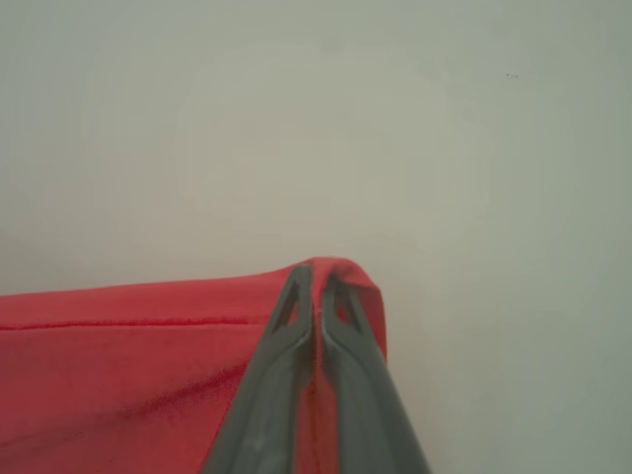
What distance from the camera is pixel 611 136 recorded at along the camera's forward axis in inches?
7.48

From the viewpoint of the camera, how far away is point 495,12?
0.646 feet

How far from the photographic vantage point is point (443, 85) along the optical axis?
0.659 feet

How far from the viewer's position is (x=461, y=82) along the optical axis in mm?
199

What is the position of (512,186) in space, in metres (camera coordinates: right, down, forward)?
(0.103, -0.026, 0.197)

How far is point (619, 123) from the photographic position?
0.189m

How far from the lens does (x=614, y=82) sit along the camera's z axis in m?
0.188

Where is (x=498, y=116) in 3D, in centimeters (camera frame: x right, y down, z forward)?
(9.4, -6.2, 19.8)

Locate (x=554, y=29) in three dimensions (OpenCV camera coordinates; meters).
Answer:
(0.120, -0.104, 0.191)

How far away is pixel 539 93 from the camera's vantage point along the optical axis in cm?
19.4

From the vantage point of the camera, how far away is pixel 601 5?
18.6 cm

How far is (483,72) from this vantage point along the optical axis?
0.649ft
